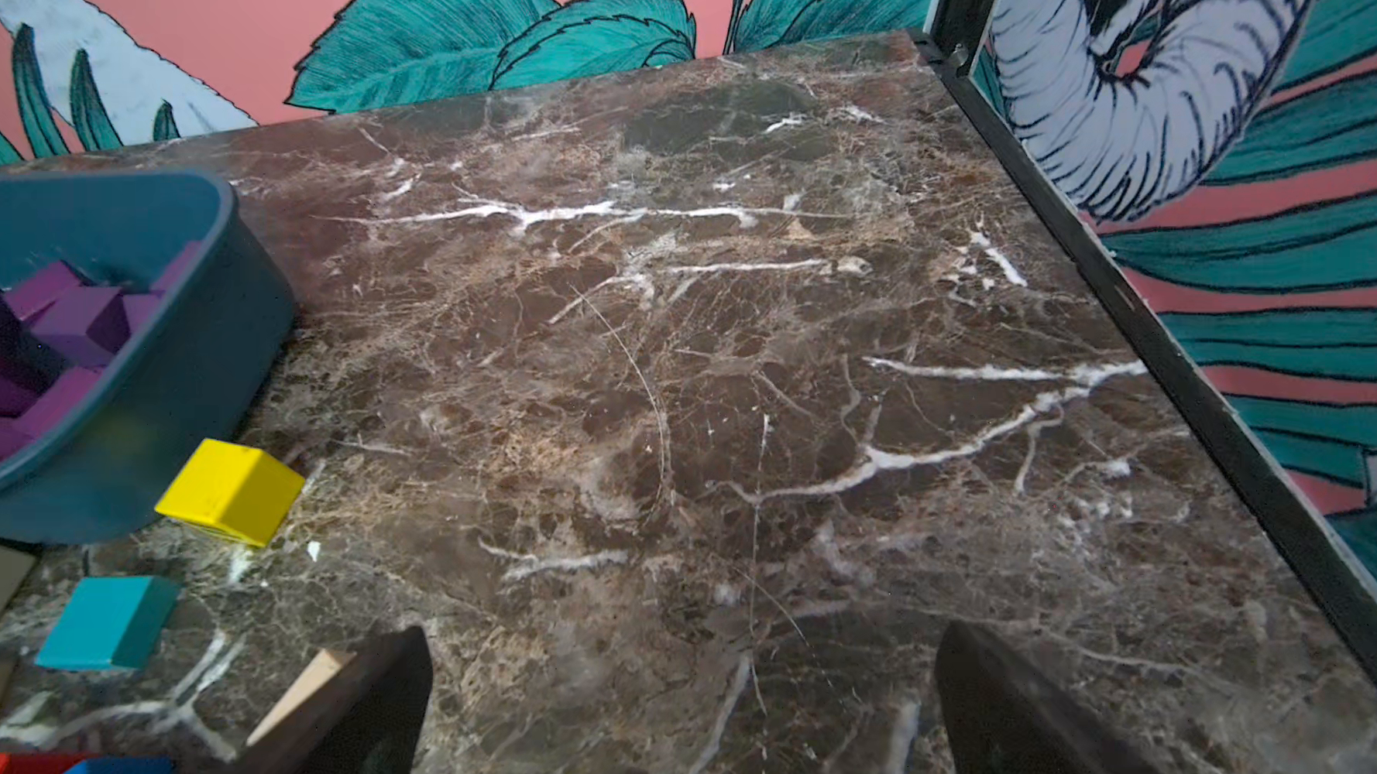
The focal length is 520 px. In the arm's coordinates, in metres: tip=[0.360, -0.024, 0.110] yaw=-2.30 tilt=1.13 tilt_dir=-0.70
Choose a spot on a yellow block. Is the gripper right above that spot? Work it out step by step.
Yellow block: at (234, 490)
Where the gripper would land: (696, 725)
Offset right in the image ≈ -0.175 m
Offset up in the image ≈ 0.068 m
Image right, in the arm's axes = (cos(yaw), sin(yaw)) = (cos(-2.30), sin(-2.30)) = (-0.666, -0.746)
Image up, in the arm's axes = (-sin(yaw), cos(yaw)) = (0.746, -0.666)
Move = offset right × image right + offset up × image up = -0.175 × (-0.666, -0.746) + 0.068 × (0.746, -0.666) = (0.167, 0.085) m
Goal = tip + move = (0.360, -0.024) + (0.167, 0.085) = (0.527, 0.061) m
Length of the move = √(0.167² + 0.085²) = 0.187 m
Lined up (within 0.02 m)? 0.187 ≥ 0.02, so no
